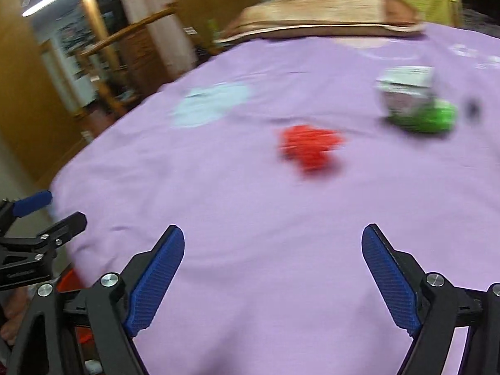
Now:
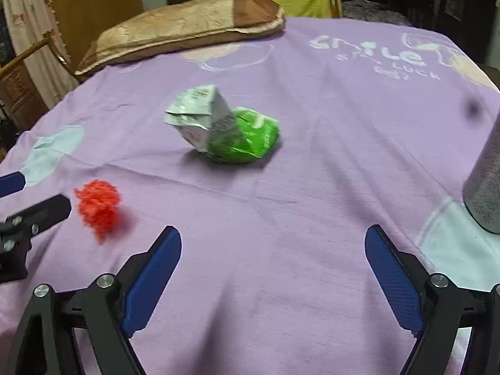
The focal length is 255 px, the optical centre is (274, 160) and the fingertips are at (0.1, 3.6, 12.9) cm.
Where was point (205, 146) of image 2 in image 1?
[410, 112]
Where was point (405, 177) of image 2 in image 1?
out of view
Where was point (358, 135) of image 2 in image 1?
out of view
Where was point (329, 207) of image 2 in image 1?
[494, 174]
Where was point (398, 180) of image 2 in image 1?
out of view
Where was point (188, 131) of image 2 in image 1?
[399, 98]
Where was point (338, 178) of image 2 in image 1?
[498, 155]
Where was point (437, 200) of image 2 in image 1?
out of view
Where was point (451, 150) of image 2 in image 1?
out of view
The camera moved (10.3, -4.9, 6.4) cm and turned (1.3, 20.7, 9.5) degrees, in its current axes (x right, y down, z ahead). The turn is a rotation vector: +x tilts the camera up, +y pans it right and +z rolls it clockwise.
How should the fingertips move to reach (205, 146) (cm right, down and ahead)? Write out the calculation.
Same point in image 1: (410, 112)
Lens distortion: too large to triangulate
Depth by eye ≈ 21.4 cm
Right of the camera ≈ -6.0 cm
Down from the camera ≈ -1.2 cm
Offset = (right, down, depth) − fingertips = (-6.0, -1.2, 21.4) − (0.1, 3.6, 12.9) = (-6.1, -4.8, 8.5) cm
Between the fingers? no
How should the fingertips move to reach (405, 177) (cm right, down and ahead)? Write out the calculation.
Same point in image 1: out of view, so can't triangulate
Depth by eye ≈ 19.9 cm
Right of the camera ≈ 11.3 cm
Down from the camera ≈ 1.5 cm
Offset = (right, down, depth) − fingertips = (11.3, 1.5, 19.9) − (0.1, 3.6, 12.9) = (11.2, -2.1, 7.0) cm
Between the fingers? no
